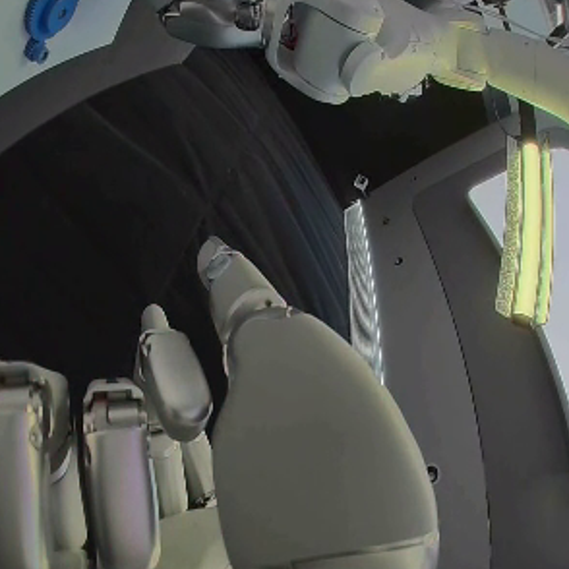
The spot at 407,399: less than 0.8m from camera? No
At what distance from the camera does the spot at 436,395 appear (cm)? 136
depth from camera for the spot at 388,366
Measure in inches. 67
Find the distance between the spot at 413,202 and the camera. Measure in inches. 102
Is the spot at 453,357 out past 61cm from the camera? Yes
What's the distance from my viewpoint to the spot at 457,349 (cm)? 144
